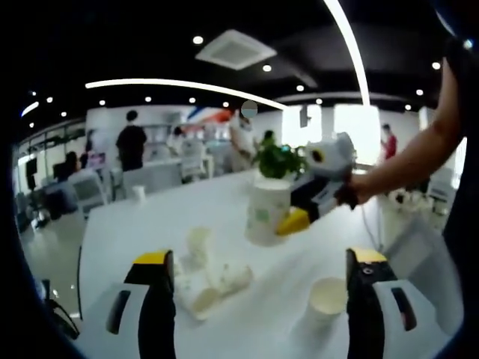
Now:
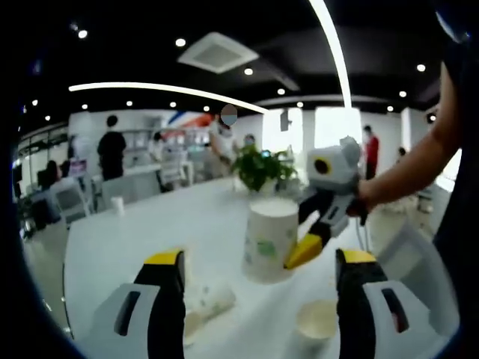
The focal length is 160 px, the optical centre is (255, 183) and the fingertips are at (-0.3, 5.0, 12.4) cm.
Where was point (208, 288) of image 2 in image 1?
[228, 265]
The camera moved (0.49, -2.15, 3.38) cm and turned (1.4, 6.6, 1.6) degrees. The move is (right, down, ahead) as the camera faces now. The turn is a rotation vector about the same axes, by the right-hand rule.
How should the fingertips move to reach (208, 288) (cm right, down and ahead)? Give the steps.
Match in image 1: (228, 265)
Lens distortion: too large to triangulate
Depth by eye ≈ 23.8 cm
Right of the camera ≈ -8.7 cm
Down from the camera ≈ 19.2 cm
Offset = (right, down, depth) - fingertips = (-8.7, 19.2, 23.8) - (-0.3, 5.0, 12.4) = (-8.4, 14.2, 11.4) cm
Would the fingertips close on that exact spot? no
